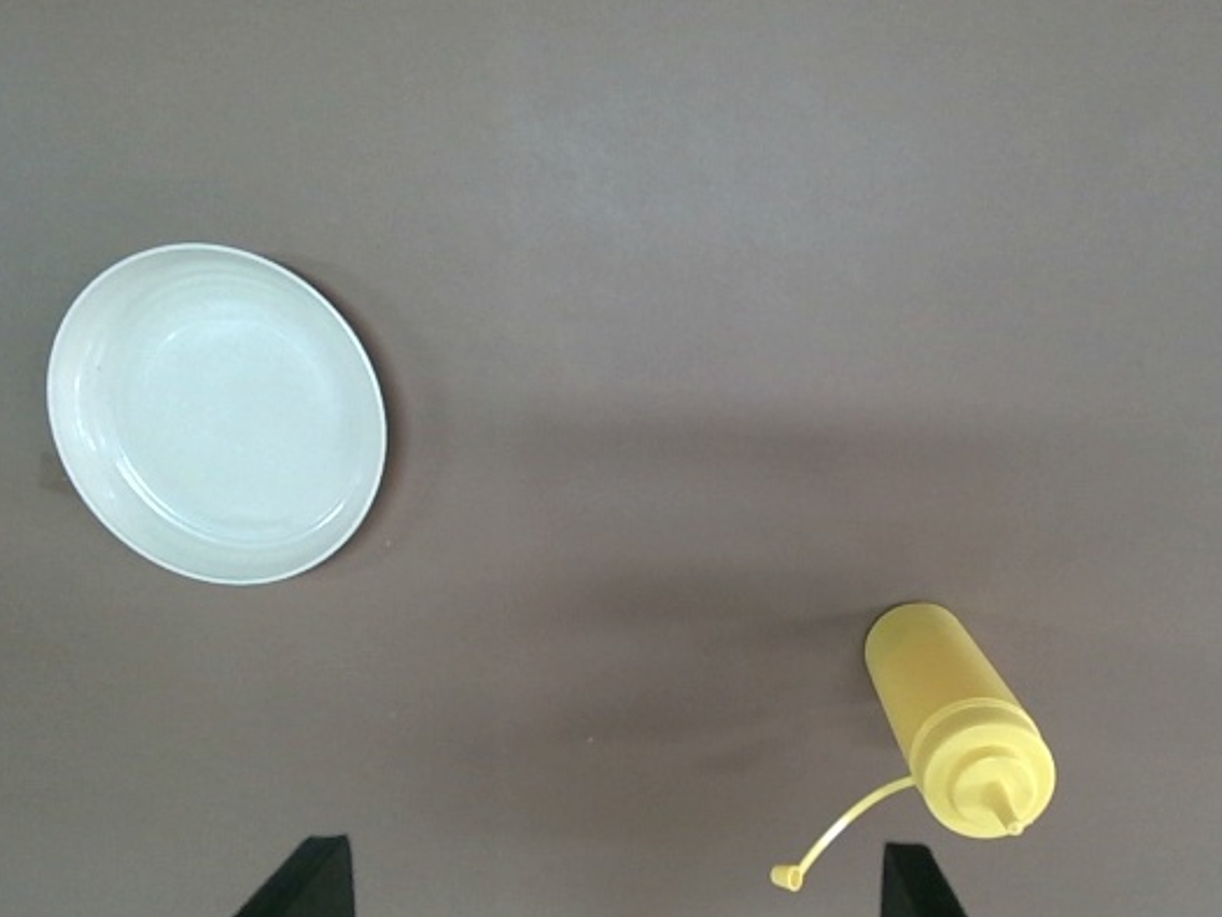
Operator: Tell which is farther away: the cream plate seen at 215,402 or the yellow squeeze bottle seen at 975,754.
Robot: the cream plate
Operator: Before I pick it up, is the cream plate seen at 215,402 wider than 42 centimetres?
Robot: no
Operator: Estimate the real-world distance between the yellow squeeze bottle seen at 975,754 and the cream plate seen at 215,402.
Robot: approximately 47.1 centimetres
